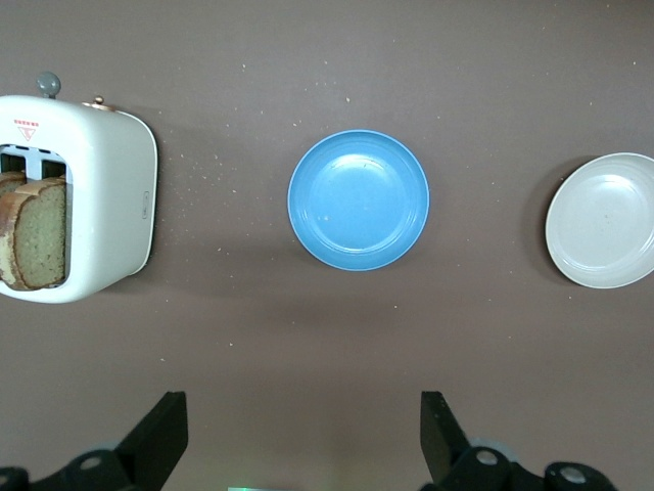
Find the gripper displacement, left-right and up-down in the camera view, that aligns it with the square tan wholemeal bread slice near 33,212. Measure in cm.

left 27.5 / up 7.9

Give me the side offset to the blue plate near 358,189, measured from the fingertips. Measure in cm.

right 4.9

distance from fingertips to the toaster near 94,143? Measure in cm. Leave out the unit.

38.5

How far forward along the gripper's pointing direction does the square tan wholemeal bread slice near 33,212 sit relative to the gripper's fingertips? Measure in cm. Leave out the unit.

21.9

To aim the TCP right at the blue plate, is that up or down in the image?

up

What is the projected distance from the fingertips to the blue plate along the approach direction? Measure in cm. Leave out the unit.

41.8

